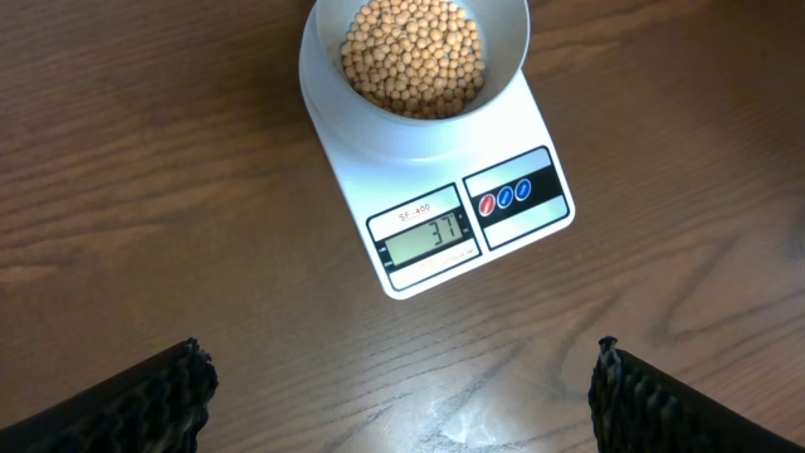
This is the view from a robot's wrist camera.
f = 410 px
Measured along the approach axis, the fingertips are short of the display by 18.3 centimetres.
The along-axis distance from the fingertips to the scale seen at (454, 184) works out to 19.9 centimetres.
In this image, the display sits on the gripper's right.
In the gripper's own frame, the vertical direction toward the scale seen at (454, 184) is down.
